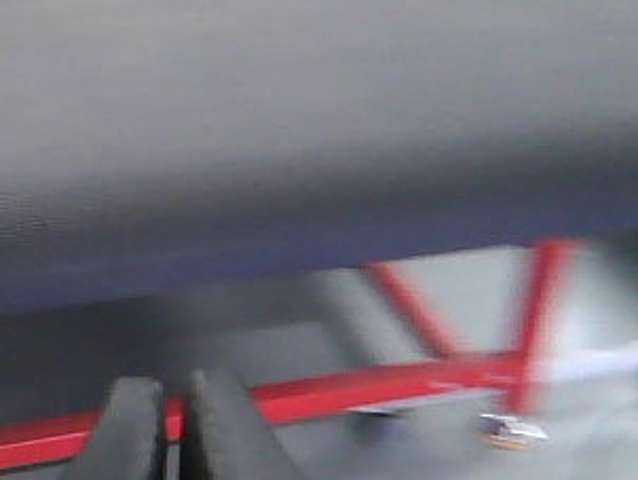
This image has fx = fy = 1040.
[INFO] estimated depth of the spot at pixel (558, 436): 1.709 metres
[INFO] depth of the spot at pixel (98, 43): 0.768 metres
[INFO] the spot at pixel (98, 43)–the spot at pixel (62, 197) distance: 0.241 metres
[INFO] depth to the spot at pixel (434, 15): 0.864 metres
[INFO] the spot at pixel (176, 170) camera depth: 0.595 metres
